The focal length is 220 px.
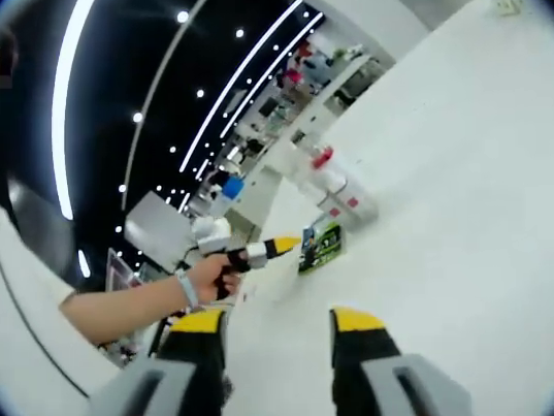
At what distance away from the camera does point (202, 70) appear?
3335 mm

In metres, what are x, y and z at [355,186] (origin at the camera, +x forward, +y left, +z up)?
(0.314, -0.119, 0.034)

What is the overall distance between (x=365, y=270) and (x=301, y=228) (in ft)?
0.93

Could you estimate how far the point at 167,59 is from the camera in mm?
1979

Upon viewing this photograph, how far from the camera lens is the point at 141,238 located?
13.515ft

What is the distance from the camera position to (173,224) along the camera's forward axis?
14.603ft

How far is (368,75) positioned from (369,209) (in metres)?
3.32

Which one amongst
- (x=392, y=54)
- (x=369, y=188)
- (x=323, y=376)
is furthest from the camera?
(x=392, y=54)

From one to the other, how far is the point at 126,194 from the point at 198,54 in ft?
9.80

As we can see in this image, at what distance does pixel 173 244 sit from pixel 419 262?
473.0cm

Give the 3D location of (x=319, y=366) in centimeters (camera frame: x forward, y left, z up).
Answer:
(21.7, -5.4, -20.2)

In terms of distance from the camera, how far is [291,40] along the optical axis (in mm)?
4757

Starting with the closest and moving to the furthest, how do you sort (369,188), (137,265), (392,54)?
(369,188) < (392,54) < (137,265)

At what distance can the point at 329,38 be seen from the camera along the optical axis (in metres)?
4.41

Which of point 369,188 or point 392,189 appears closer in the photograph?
point 392,189

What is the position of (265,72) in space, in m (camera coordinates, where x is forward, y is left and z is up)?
(5.226, 0.321, 3.812)

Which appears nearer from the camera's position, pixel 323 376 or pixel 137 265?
pixel 323 376

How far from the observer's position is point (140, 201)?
427.8 centimetres

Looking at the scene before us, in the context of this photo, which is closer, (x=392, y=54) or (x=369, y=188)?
(x=369, y=188)

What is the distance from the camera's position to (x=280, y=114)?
5331 mm

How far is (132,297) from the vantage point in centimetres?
26.7

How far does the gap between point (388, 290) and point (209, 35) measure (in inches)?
160.58

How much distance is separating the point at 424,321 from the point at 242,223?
3.96m
